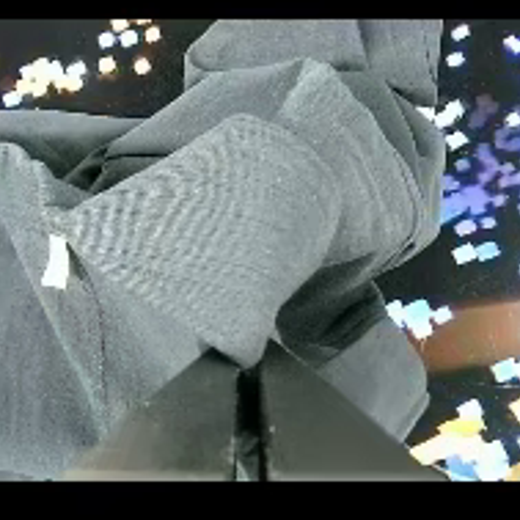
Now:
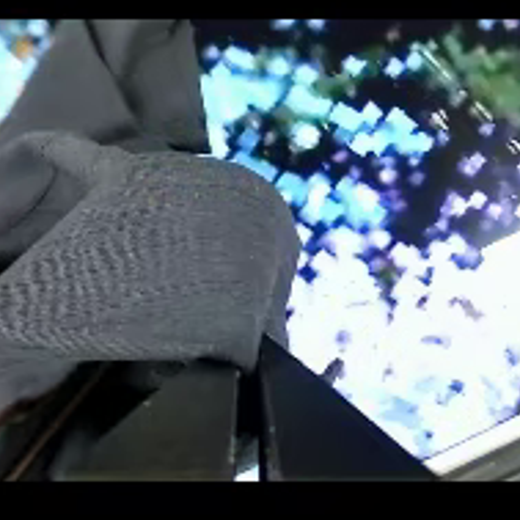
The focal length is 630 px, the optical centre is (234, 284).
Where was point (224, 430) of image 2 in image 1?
on the gripper
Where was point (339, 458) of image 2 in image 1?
on the gripper
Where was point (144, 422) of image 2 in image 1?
on the gripper
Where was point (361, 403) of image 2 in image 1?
out of view
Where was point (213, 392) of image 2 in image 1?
on the gripper
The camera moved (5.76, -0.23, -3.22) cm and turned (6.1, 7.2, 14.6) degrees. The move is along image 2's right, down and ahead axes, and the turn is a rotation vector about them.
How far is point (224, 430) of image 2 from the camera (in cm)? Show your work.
Same point in image 1: it moves with the camera, so can't triangulate
Estimated depth ≈ 10.9 cm
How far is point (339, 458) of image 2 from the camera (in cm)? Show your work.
Same point in image 1: it moves with the camera, so can't triangulate
Estimated depth ≈ 10.0 cm
